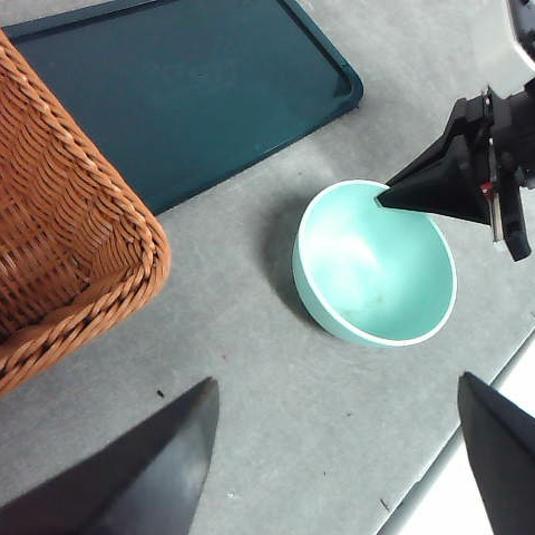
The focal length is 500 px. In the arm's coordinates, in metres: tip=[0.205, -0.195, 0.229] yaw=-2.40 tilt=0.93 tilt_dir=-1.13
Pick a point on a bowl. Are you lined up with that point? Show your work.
Bowl: pixel (375, 262)
Spot straight below the gripper: (213, 485)
Offset right in the image ≈ 0.103 m
Offset up in the image ≈ 0.161 m
Image right, in the arm's axes = (cos(yaw), sin(yaw)) = (cos(-2.40), sin(-2.40)) = (-0.737, -0.675)
Image up, in the arm's axes = (-sin(yaw), cos(yaw)) = (0.675, -0.737)
Move = offset right * image right + offset up * image up = 0.103 * (-0.737, -0.675) + 0.161 * (0.675, -0.737) = (0.033, -0.188) m
Goal = tip + move = (0.205, -0.195) + (0.033, -0.188) = (0.238, -0.383) m
Length of the move = sqrt(0.033^2 + (-0.188)^2) = 0.191 m
Lined up (within 0.02 m)? 0.191 >= 0.02, so no
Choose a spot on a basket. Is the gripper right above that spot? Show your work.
Basket: pixel (42, 222)
Spot straight below the gripper: (213, 485)
Offset right in the image ≈ -0.118 m
Offset up in the image ≈ 0.136 m
Image right, in the arm's axes = (cos(yaw), sin(yaw)) = (cos(-2.40), sin(-2.40)) = (-0.737, -0.675)
Image up, in the arm's axes = (-sin(yaw), cos(yaw)) = (0.675, -0.737)
Move = offset right * image right + offset up * image up = -0.118 * (-0.737, -0.675) + 0.136 * (0.675, -0.737) = (0.179, -0.021) m
Goal = tip + move = (0.205, -0.195) + (0.179, -0.021) = (0.384, -0.216) m
Length of the move = sqrt(0.179^2 + (-0.021)^2) = 0.180 m
Lined up (within 0.02 m)? 0.180 >= 0.02, so no
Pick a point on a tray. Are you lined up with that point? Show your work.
Tray: pixel (176, 90)
Spot straight below the gripper: (213, 485)
Offset right in the image ≈ -0.062 m
Offset up in the image ≈ 0.270 m
Image right, in the arm's axes = (cos(yaw), sin(yaw)) = (cos(-2.40), sin(-2.40)) = (-0.737, -0.675)
Image up, in the arm's axes = (-sin(yaw), cos(yaw)) = (0.675, -0.737)
Move = offset right * image right + offset up * image up = -0.062 * (-0.737, -0.675) + 0.270 * (0.675, -0.737) = (0.228, -0.157) m
Goal = tip + move = (0.205, -0.195) + (0.228, -0.157) = (0.433, -0.352) m
Length of the move = sqrt(0.228^2 + (-0.157)^2) = 0.277 m
Lined up (within 0.02 m)? 0.277 >= 0.02, so no
